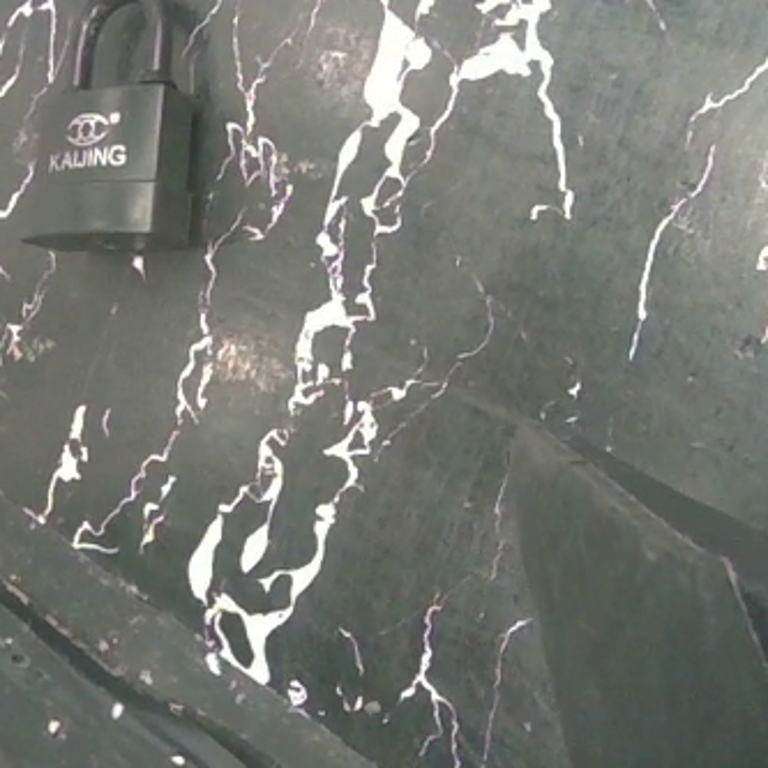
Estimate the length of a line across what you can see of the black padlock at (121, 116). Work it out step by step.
Physical size ≈ 5.0 cm
Edge pixels: (43, 114), (193, 119)
Size in pixels = √((193 − 43)² + (119 − 114)²) = 150 px
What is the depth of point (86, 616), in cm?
33.6
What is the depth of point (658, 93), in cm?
24.4
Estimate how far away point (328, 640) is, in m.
0.282
